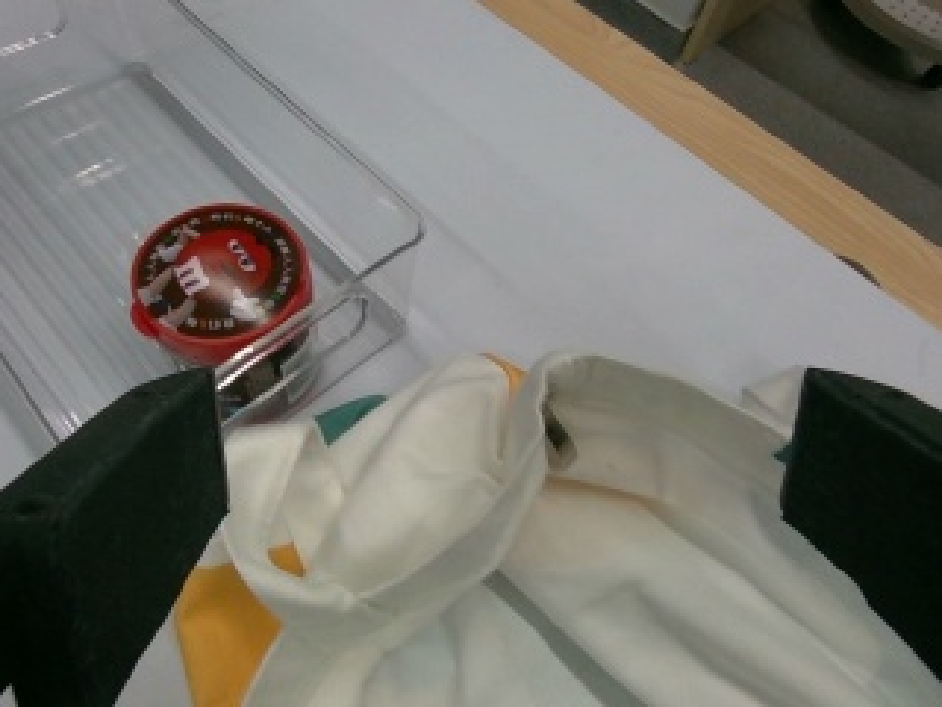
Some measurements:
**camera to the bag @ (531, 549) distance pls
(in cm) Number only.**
24.3

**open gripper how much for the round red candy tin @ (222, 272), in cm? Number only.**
6.7

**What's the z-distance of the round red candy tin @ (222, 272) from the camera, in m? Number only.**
0.233

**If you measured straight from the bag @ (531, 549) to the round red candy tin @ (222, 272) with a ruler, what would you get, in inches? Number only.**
6.1

